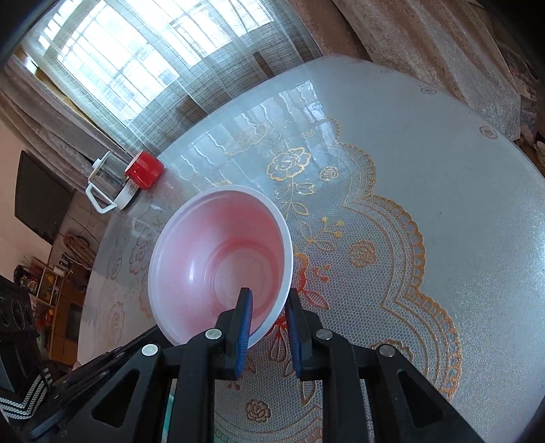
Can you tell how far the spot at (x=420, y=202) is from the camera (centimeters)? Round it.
13 centimetres.
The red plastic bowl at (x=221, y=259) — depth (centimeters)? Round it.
18 centimetres.
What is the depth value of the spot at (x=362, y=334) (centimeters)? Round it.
11 centimetres.
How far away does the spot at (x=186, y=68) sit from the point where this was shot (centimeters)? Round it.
62 centimetres.
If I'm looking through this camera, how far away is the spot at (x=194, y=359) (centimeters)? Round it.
6 centimetres.
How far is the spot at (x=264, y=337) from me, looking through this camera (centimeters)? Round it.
15 centimetres.
